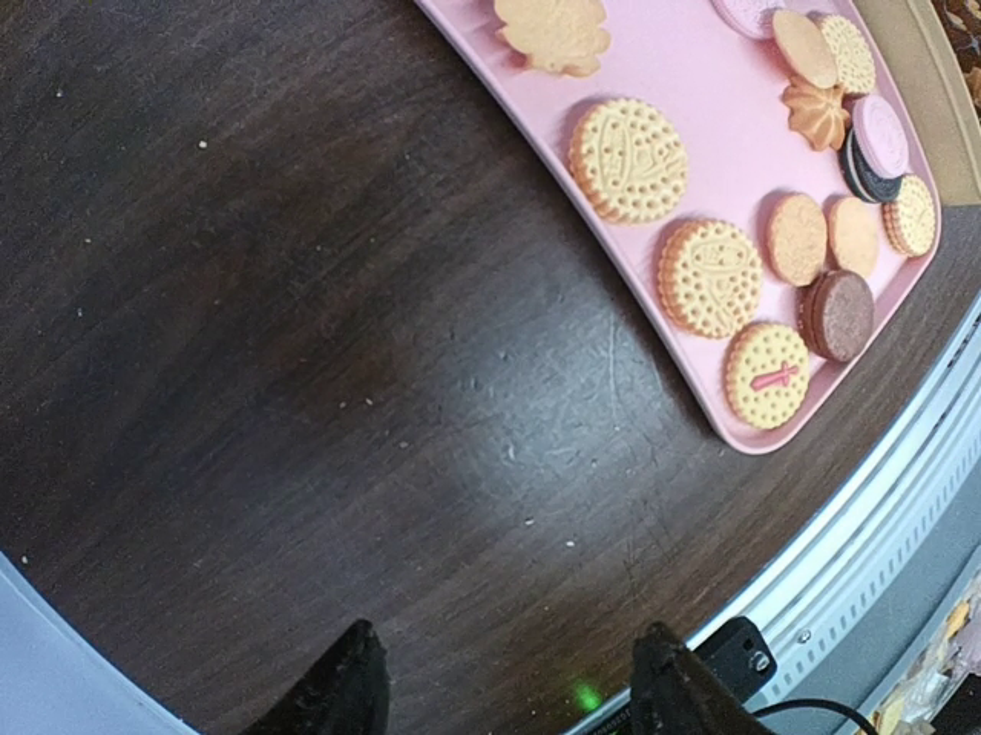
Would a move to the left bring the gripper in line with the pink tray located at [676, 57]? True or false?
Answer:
false
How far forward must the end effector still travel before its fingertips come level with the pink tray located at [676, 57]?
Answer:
155 millimeters
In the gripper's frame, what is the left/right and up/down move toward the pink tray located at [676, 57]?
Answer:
69 millimeters to the right / 137 millimeters up
